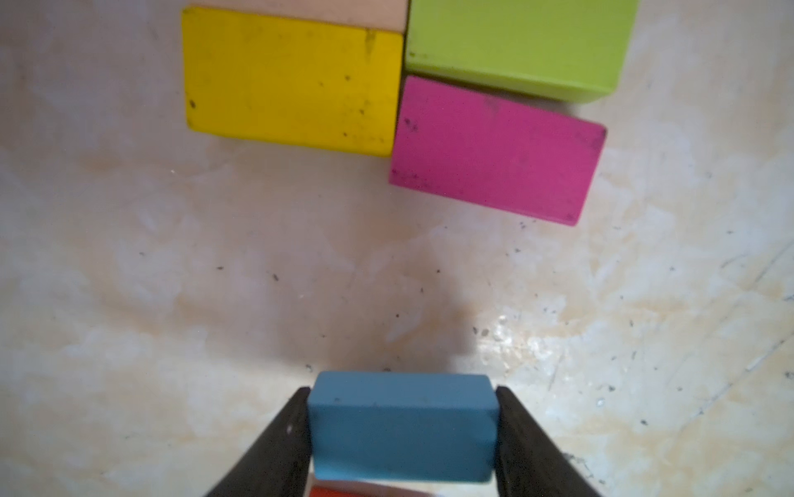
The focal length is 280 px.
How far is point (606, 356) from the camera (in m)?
0.112
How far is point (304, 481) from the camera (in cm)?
8.6
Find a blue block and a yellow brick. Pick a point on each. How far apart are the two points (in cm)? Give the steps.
Blue block: pixel (393, 425), depth ≈ 8.3 cm
Yellow brick: pixel (293, 81), depth ≈ 7.8 cm
Gap in the image plane ≈ 9.7 cm
Depth gap = 8.3 − 7.8 = 0.5 cm
Straight-line distance = √(gap in the image plane² + depth gap²) = √(9.7² + 0.5²) = 9.7 cm
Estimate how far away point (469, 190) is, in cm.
8.4
